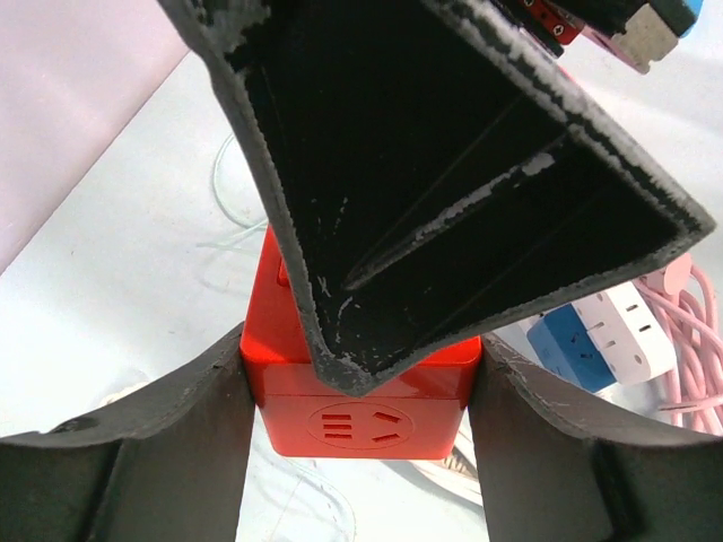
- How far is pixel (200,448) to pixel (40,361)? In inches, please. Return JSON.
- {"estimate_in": 19.5}
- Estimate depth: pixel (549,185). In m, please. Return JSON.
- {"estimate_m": 0.065}
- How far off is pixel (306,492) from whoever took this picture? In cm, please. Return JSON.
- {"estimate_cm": 40.6}
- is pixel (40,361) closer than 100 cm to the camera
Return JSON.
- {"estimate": true}
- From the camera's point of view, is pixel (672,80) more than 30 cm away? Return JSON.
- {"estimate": true}
